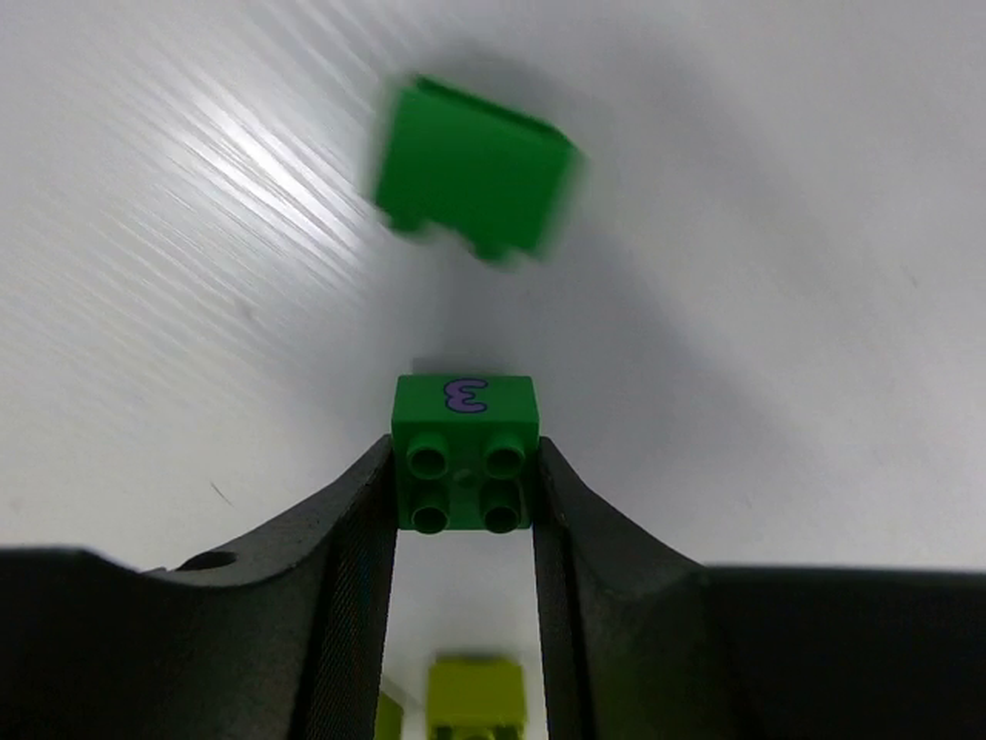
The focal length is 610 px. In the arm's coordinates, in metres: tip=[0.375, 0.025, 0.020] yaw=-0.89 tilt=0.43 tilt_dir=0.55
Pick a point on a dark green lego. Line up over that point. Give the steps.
Dark green lego: at (464, 430)
Spot straight below the gripper: (466, 445)
Error right in the picture ~ -0.001 m
Error up in the picture ~ 0.014 m
Picture right, in the arm's axes = (cos(yaw), sin(yaw)) = (cos(-0.89), sin(-0.89)) = (0.629, -0.777)
Picture up, in the arm's axes = (-sin(yaw), cos(yaw)) = (0.777, 0.629)
Move = error right * picture right + error up * picture up = -0.001 * (0.629, -0.777) + 0.014 * (0.777, 0.629) = (0.010, 0.010) m
New position = tip + move = (0.375, 0.025) + (0.010, 0.010) = (0.385, 0.035) m
Length of the move = sqrt(0.010**2 + 0.010**2) = 0.014 m
Lined up already (within 0.02 m)? 0.014 < 0.02, so yes
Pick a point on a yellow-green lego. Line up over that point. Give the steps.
Yellow-green lego: at (478, 702)
Spot straight below the gripper: (466, 445)
Error right in the picture ~ 0.003 m
Error up in the picture ~ -0.092 m
Picture right, in the arm's axes = (cos(yaw), sin(yaw)) = (cos(-0.89), sin(-0.89)) = (0.629, -0.777)
Picture up, in the arm's axes = (-sin(yaw), cos(yaw)) = (0.777, 0.629)
Move = error right * picture right + error up * picture up = 0.003 * (0.629, -0.777) + (-0.092) * (0.777, 0.629) = (-0.070, -0.060) m
New position = tip + move = (0.375, 0.025) + (-0.070, -0.060) = (0.305, -0.035) m
Length of the move = sqrt((-0.070)**2 + (-0.060)**2) = 0.092 m
Lined up already (within 0.02 m)? 0.092 >= 0.02, so no
